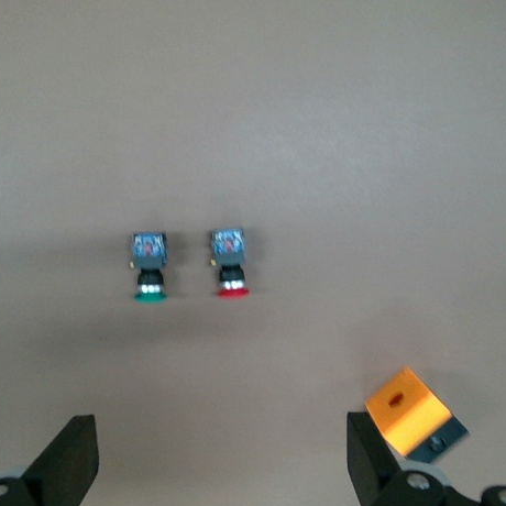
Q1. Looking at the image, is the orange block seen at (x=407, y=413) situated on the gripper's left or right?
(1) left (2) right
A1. 2

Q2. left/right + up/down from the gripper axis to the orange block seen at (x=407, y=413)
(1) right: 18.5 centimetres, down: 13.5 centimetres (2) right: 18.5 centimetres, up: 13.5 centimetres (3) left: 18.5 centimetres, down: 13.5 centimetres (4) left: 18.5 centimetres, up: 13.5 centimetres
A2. 1

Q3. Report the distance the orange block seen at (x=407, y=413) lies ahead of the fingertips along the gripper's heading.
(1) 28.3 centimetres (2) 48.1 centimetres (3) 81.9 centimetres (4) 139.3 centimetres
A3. 1

